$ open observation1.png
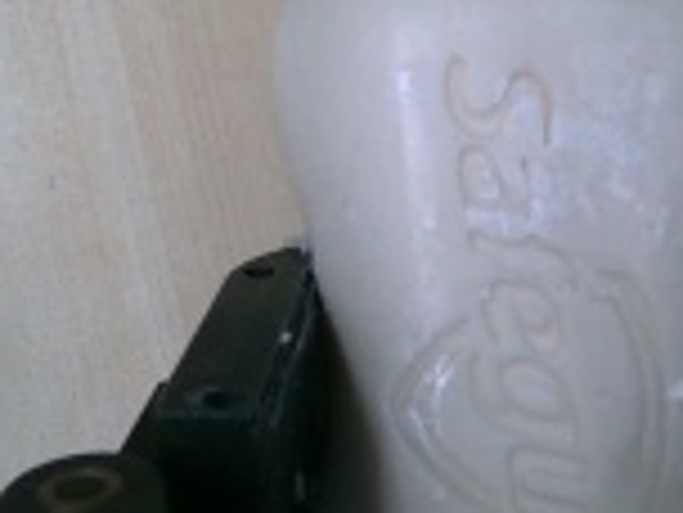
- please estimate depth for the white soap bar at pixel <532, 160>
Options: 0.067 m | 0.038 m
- 0.067 m
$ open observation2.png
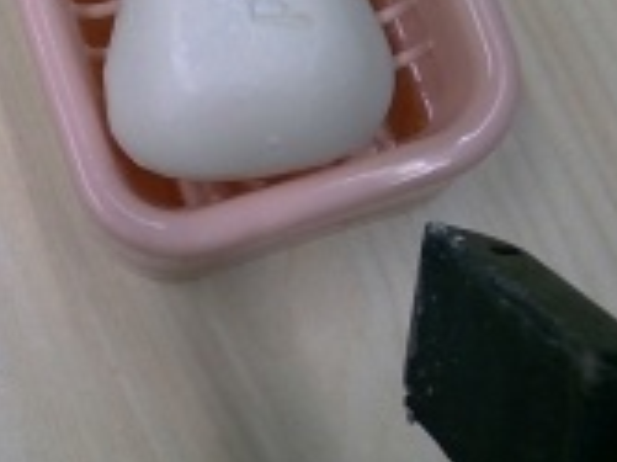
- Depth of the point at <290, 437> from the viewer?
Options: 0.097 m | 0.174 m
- 0.174 m
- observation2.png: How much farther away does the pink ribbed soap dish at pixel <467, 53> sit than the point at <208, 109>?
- 0.026 m
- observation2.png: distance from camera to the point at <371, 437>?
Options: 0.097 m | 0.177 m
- 0.177 m
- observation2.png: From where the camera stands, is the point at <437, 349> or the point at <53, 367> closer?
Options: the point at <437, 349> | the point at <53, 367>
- the point at <437, 349>
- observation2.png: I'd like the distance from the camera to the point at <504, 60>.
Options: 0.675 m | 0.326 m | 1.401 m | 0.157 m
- 0.157 m
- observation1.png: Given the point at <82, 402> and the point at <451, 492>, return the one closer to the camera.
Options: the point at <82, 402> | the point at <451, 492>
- the point at <451, 492>
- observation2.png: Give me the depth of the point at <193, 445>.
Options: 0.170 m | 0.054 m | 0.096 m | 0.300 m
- 0.170 m
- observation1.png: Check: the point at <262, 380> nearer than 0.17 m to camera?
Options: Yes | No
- Yes
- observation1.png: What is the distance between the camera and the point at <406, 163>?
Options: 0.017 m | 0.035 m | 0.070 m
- 0.070 m
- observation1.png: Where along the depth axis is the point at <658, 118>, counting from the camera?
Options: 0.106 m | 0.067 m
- 0.067 m
